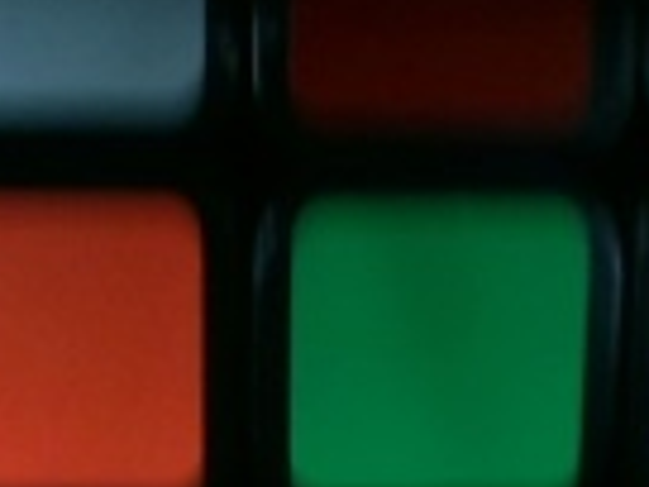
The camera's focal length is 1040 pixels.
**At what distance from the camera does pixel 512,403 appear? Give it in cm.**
6.5

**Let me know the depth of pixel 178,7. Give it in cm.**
6.1

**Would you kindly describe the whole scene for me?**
This is a dim, blurry close-up of smooth, rounded-corner squares separated by dark, nearly black gaps. A greyish-blue one and a very dark red one are at the top, with an orange-red one and a green one below them. The view is too close to tell for sure what they belong to.

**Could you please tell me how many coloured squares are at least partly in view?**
There are four coloured squares at least partly in view.

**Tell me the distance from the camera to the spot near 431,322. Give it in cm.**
6.4

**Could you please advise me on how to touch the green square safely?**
Approach its flat face slowly and touch it gently near the middle, as it isn't clear whether it is fixed in place or can move.

